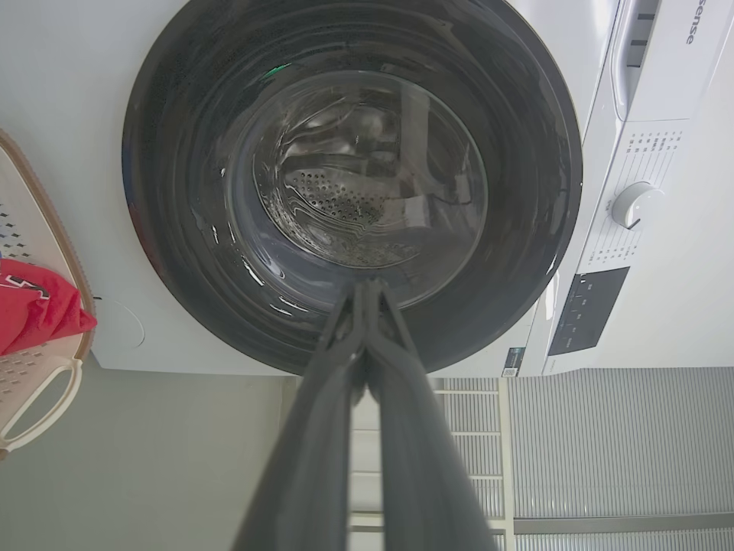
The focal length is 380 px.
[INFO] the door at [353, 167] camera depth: 462 mm
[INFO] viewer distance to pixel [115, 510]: 720 mm
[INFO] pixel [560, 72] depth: 331 mm
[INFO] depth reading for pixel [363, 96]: 401 mm
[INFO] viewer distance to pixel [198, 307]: 482 mm
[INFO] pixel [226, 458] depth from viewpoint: 1193 mm
